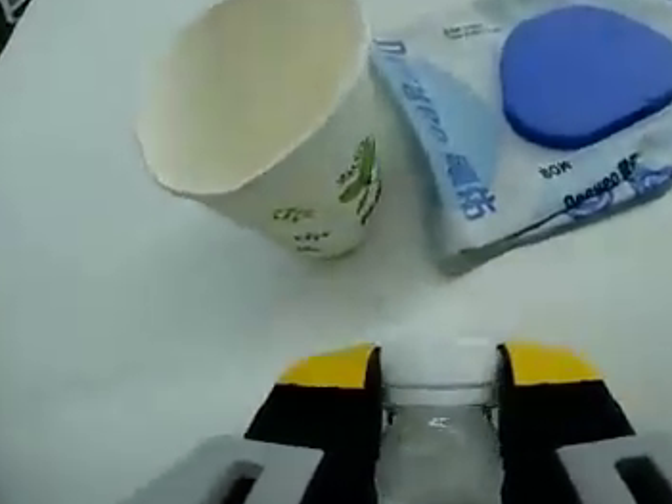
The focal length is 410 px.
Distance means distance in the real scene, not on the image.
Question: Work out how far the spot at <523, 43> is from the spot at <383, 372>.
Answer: 15.2 centimeters.

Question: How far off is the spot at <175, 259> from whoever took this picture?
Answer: 17.9 centimeters.

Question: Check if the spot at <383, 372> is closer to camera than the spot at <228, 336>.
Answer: Yes.

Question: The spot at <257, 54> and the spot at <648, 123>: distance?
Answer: 16.0 centimeters.

